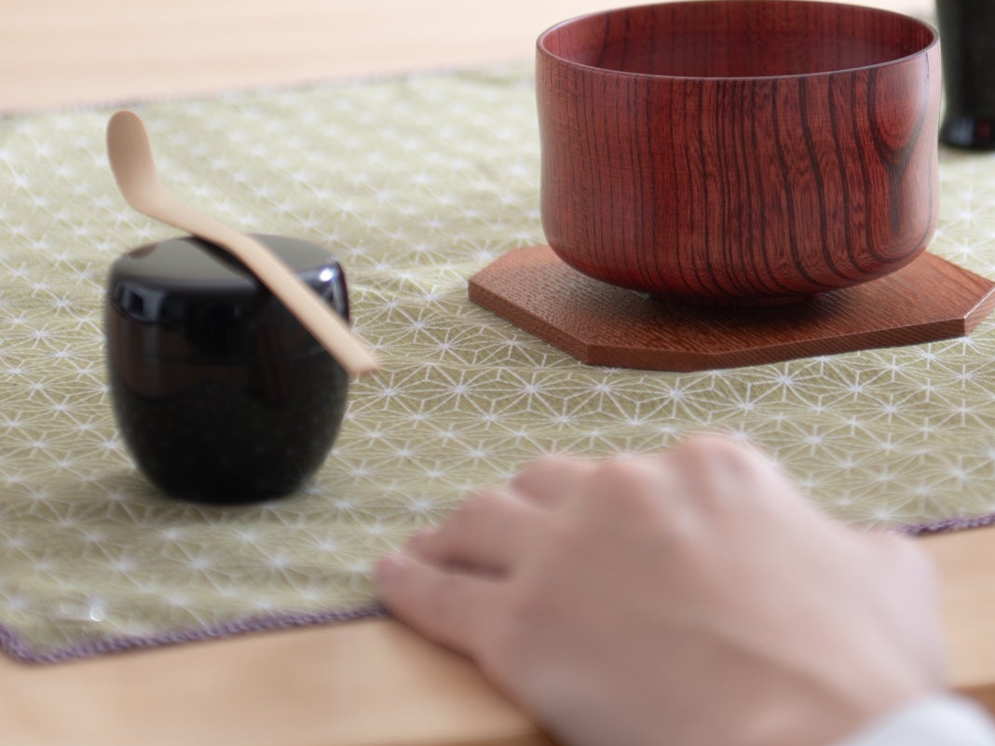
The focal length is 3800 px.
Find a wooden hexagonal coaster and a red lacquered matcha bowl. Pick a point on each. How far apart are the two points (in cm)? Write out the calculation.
Wooden hexagonal coaster: pixel (729, 332), depth ≈ 111.9 cm
Red lacquered matcha bowl: pixel (740, 145), depth ≈ 109.1 cm
Difference across the image ≈ 5.5 cm
Depth difference = 111.9 - 109.1 = 2.8 cm
Distance = √(difference across the image² + depth difference²) = √(5.5² + 2.8²) = 6.2 cm
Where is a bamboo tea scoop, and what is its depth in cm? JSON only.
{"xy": [220, 233], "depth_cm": 102.5}
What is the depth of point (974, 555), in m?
0.992
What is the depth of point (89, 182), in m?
1.285
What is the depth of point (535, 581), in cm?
92.8
